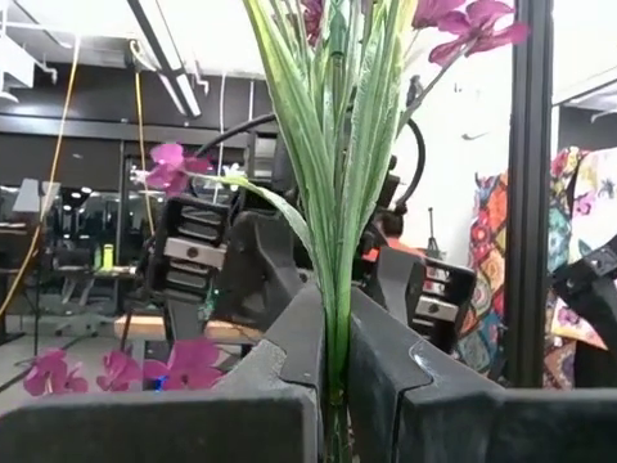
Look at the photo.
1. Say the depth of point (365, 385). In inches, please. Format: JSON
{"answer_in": 3}
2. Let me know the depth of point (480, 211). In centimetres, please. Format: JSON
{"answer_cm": 326}
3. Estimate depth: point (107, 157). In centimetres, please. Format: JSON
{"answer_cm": 425}
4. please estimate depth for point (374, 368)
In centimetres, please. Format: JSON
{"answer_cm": 7}
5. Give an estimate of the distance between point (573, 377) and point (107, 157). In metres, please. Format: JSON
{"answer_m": 4.34}
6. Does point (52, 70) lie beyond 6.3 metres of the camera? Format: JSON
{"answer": false}
